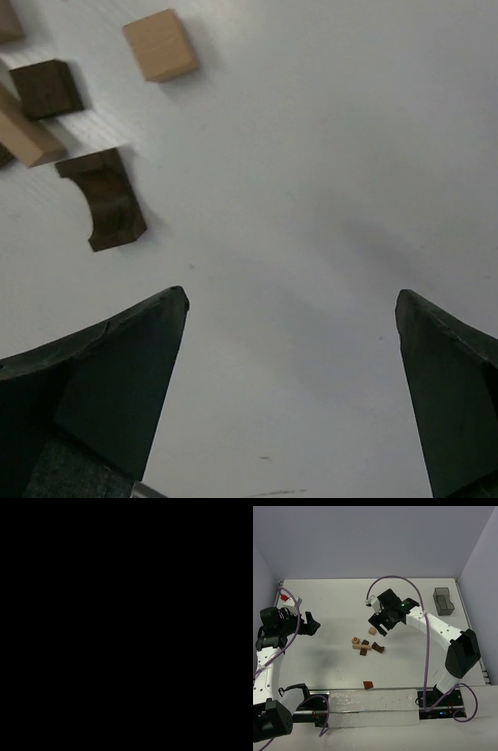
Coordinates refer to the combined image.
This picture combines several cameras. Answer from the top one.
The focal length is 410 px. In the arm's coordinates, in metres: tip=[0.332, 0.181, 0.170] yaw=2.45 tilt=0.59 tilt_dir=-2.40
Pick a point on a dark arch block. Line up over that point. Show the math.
Dark arch block: pixel (105, 198)
Going straight down, the gripper lands at: (279, 210)
Offset right in the image ≈ -0.114 m
Offset up in the image ≈ 0.014 m
Image right, in the arm's axes = (cos(yaw), sin(yaw)) = (cos(2.45), sin(2.45)) = (-0.770, 0.638)
Image up, in the arm's axes = (-sin(yaw), cos(yaw)) = (-0.638, -0.770)
Move = offset right · image right + offset up · image up = -0.114 · (-0.770, 0.638) + 0.014 · (-0.638, -0.770) = (0.079, -0.084) m
Target = tip + move = (0.332, 0.181) + (0.079, -0.084) = (0.411, 0.097) m
Length of the move = √(0.079² + (-0.084)²) = 0.115 m
Lined up already (within 0.02 m)? 0.115 ≥ 0.02, so no
